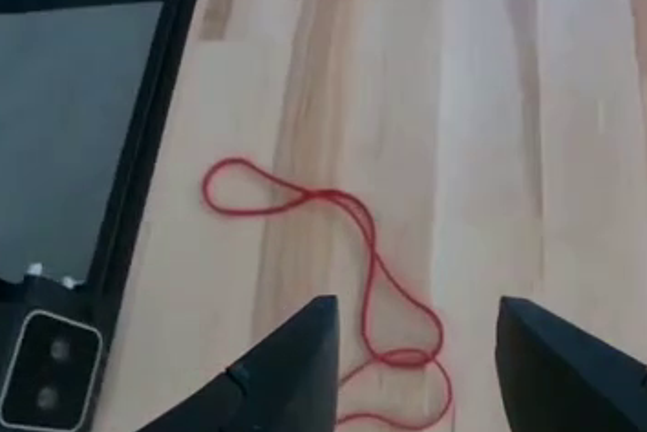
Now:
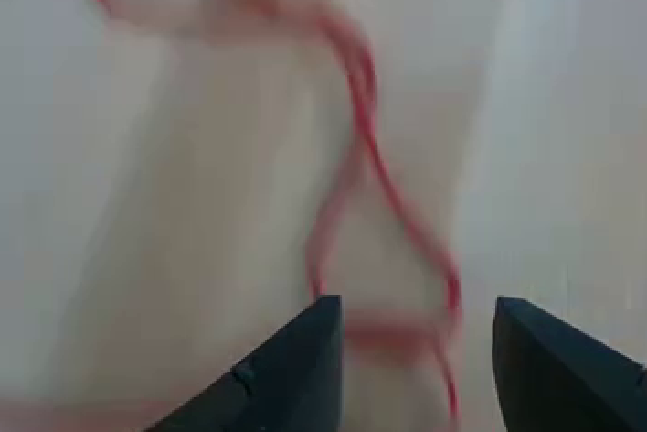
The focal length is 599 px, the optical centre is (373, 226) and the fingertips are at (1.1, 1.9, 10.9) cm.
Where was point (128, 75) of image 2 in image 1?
[242, 251]
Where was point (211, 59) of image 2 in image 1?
[283, 230]
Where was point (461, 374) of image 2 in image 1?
[453, 375]
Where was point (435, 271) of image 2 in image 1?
[430, 322]
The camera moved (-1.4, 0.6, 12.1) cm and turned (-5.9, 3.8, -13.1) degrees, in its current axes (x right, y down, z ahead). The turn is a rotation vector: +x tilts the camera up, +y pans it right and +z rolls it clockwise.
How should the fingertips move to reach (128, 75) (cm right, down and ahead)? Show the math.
Match in image 1: (242, 251)
Lens distortion: small
Corrected for the turn = (242, 251) rotated by (5.9, -3.8, 13.1) degrees = (204, 154)
Shift in y = 154 - 75 = 79 px
Pixels from centre = 154 - 226 = -72 px
Depth = (focal length · move down - pixels from centre · move ahead) / shift = (599 · 0.6 - (-72) · 12.1) / 79 = (359.4 - (-871.2)) / 79 = 1230.6 / 79 = 15.6 cm
Right of the camera = (x - centre x) · depth / focal length = (128 - 373) · 15.6 / 599 = -6.4 cm
Down from the camera = (y - centre y) · depth / focal length = (75 - 226) · 15.6 / 599 = -3.9 cm
Offset = (right, down, depth) - fingertips = (-6.4, -3.9, 15.6) - (1.1, 1.9, 10.9) = (-7.5, -5.8, 4.7) cm
Between the fingers? no
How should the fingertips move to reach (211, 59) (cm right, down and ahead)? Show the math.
Match in image 1: (283, 230)
Lens distortion: small
Corrected for the turn = (283, 230) rotated by (5.9, -3.8, 13.1) degrees = (250, 143)
Shift in y = 143 - 59 = 84 px
Pixels from centre = 143 - 226 = -83 px
Depth = (focal length · move down - pixels from centre · move ahead) / shift = (599 · 0.6 - (-83) · 12.1) / 84 = (359.4 - (-1004.3)) / 84 = 1363.7 / 84 = 16.2 cm
Right of the camera = (x - centre x) · depth / focal length = (211 - 373) · 16.2 / 599 = -4.4 cm
Down from the camera = (y - centre y) · depth / focal length = (59 - 226) · 16.2 / 599 = -4.5 cm
Offset = (right, down, depth) - fingertips = (-4.4, -4.5, 16.2) - (1.1, 1.9, 10.9) = (-5.5, -6.4, 5.3) cm
Between the fingers? no
